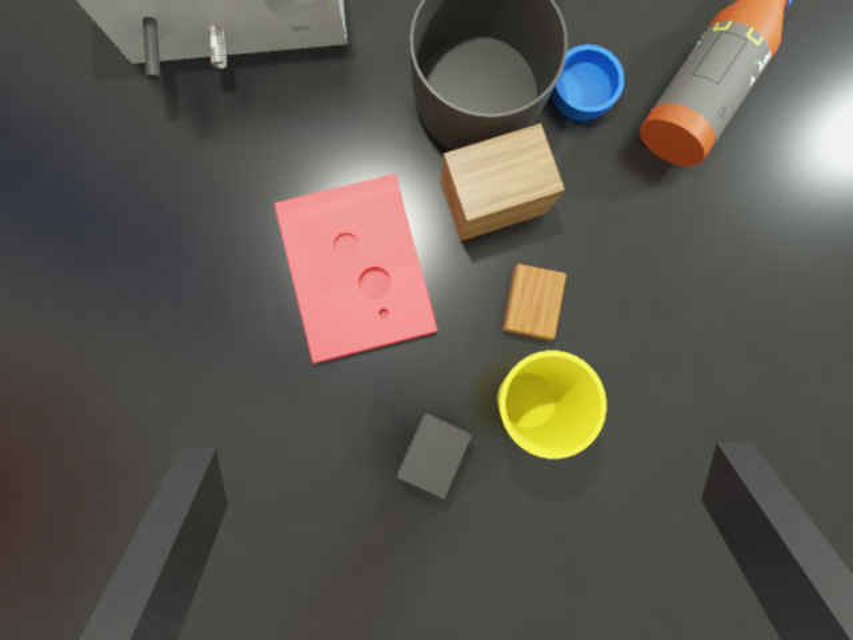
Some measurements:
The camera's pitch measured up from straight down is 6 degrees.
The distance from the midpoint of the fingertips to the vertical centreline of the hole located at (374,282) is 0.10 metres.
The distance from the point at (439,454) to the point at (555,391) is 0.10 metres.
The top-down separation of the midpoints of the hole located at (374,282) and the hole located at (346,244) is 0.04 metres.
